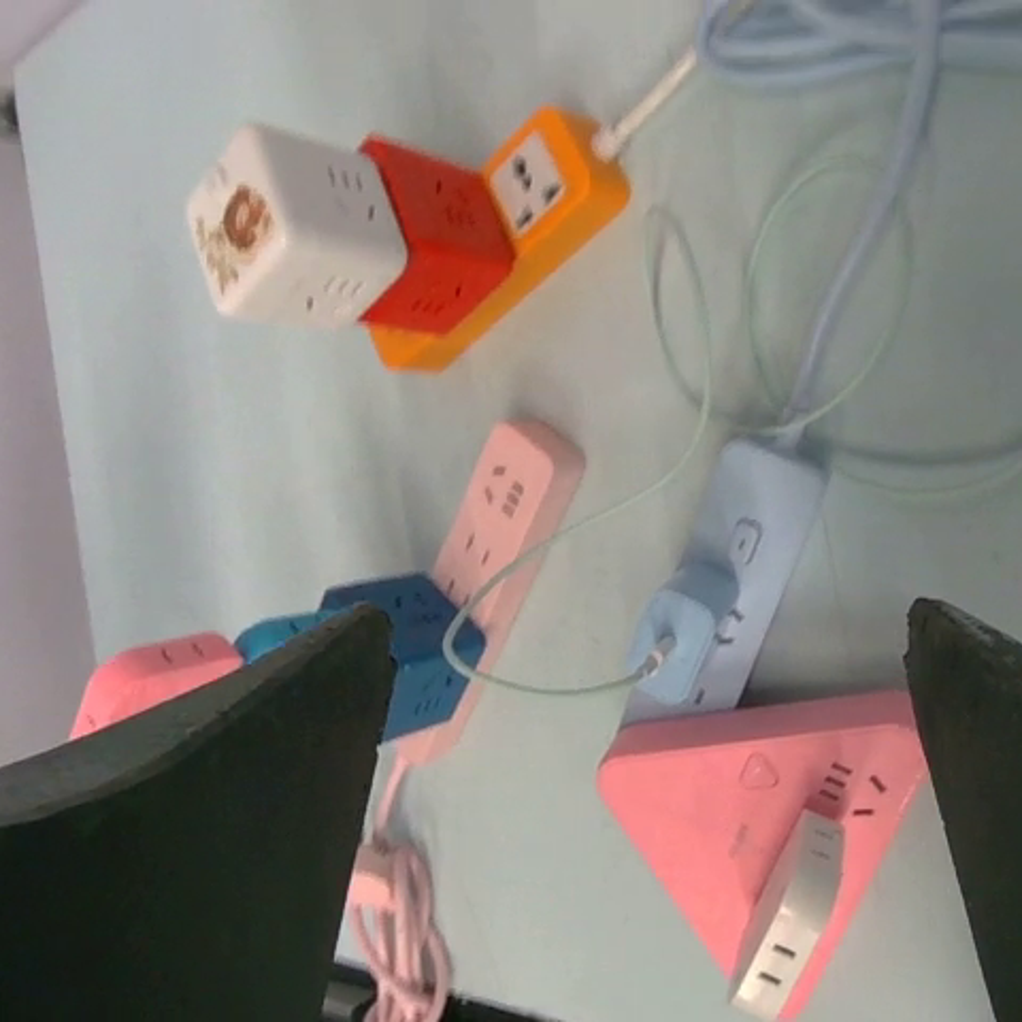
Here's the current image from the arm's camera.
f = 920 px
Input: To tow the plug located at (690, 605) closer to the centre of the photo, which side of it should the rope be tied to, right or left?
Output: left
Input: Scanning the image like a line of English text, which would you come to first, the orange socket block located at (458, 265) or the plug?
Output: the orange socket block
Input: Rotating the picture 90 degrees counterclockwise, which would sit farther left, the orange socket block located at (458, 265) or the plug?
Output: the orange socket block
